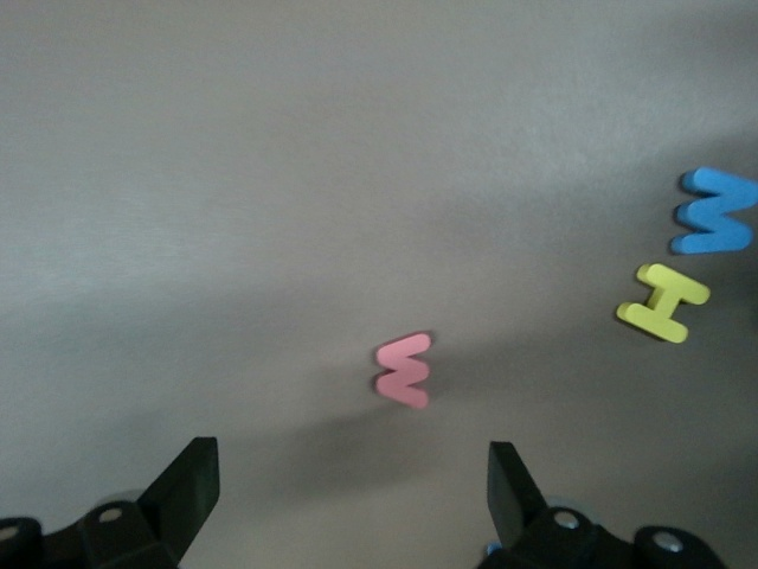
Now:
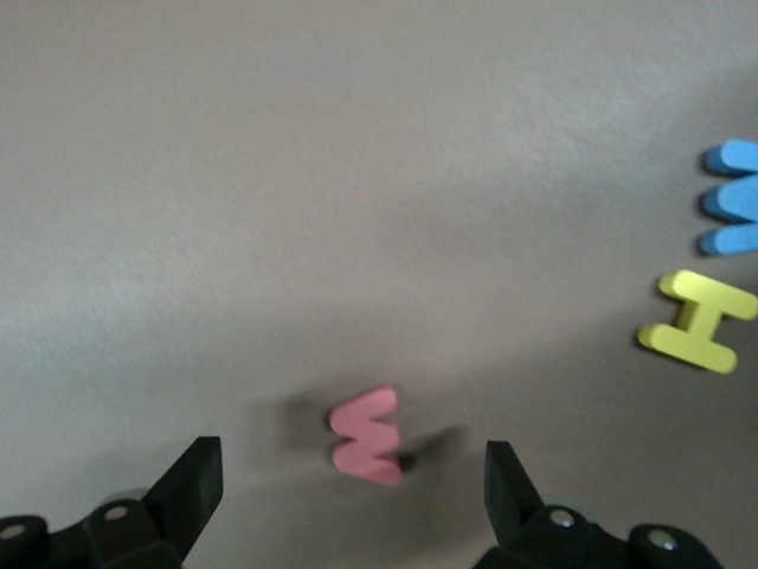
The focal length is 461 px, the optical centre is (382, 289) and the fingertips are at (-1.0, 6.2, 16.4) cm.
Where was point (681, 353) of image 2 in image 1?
[647, 326]
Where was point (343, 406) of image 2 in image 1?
[387, 345]
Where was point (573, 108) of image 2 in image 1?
[587, 131]
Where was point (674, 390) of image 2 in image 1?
[639, 354]
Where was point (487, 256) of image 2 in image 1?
[509, 239]
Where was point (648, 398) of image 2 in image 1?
[619, 359]
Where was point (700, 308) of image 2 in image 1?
[665, 293]
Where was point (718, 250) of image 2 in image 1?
[682, 251]
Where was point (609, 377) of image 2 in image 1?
[592, 341]
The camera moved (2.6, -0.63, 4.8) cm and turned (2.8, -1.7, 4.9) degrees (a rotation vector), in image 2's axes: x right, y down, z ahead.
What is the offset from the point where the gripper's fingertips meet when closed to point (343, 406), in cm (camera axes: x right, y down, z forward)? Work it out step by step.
Match in image 1: (387, 345)
Lens distortion: small
With the camera's turn undone = (387, 345) rotated by (-2.8, 1.7, -4.9) degrees = (407, 367)
Disparity in x = 407 − 343 = 64 px
Pixels from centre = 407 − 382 = 25 px
Depth = (focal length × move right − pixels from centre × move ahead) ÷ disparity = (461 × 2.6 − 25 × 4.8) ÷ 64 = (1198.6 − 120) ÷ 64 = 1078.6 ÷ 64 = 16.9 cm
Right of the camera = (x − centre x) × depth ÷ focal length = (343 − 382) × 16.9 ÷ 461 = -1.4 cm
Down from the camera = (y − centre y) × depth ÷ focal length = (406 − 289) × 16.9 ÷ 461 = 4.3 cm
Offset = (right, down, depth) − fingertips = (-1.4, 4.3, 16.9) − (-1.0, 6.2, 16.4) = (-0.4, -1.9, 0.5) cm
Between the fingers? no
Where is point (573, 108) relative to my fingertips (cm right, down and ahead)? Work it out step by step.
Match in image 1: (587, 131)
Lens distortion: small
With the camera's turn undone = (587, 131) rotated by (-2.8, 1.7, -4.9) degrees = (587, 137)
Disparity in y = 137 − 108 = 29 px
Pixels from centre = 137 − 289 = -152 px
Depth = (focal length × move down − pixels from centre × move ahead) ÷ disparity = (461 × (-0.63) − (-152) × 4.8) ÷ 29 = (-290.43 − (-729.6)) ÷ 29 = 439.17 ÷ 29 = 15.1 cm
Right of the camera = (x − centre x) × depth ÷ focal length = (573 − 382) × 15.1 ÷ 461 = 6.3 cm
Down from the camera = (y − centre y) × depth ÷ focal length = (108 − 289) × 15.1 ÷ 461 = -5.9 cm
Offset = (right, down, depth) − fingertips = (6.3, -5.9, 15.1) − (-1.0, 6.2, 16.4) = (7.3, -12.1, -1.3) cm
Between the fingers? no
